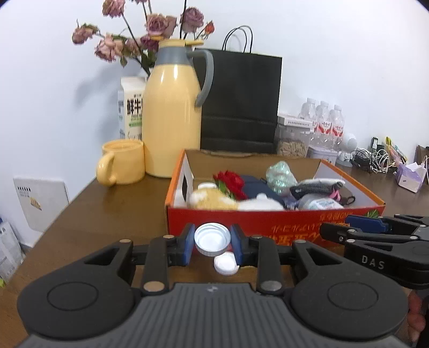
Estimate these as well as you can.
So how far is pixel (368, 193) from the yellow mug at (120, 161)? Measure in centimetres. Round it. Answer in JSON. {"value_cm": 47}
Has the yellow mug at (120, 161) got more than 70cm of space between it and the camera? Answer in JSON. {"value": false}
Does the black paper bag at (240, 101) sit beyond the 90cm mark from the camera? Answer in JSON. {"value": false}
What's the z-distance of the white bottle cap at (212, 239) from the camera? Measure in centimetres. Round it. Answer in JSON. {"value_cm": 14}
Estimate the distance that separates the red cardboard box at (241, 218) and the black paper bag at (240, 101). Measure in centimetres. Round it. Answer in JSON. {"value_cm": 41}
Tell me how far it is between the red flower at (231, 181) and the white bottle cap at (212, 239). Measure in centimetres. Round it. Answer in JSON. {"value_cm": 15}
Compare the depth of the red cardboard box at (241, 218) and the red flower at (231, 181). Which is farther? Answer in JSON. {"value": "red flower"}
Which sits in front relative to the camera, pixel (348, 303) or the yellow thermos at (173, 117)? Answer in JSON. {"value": "pixel (348, 303)"}
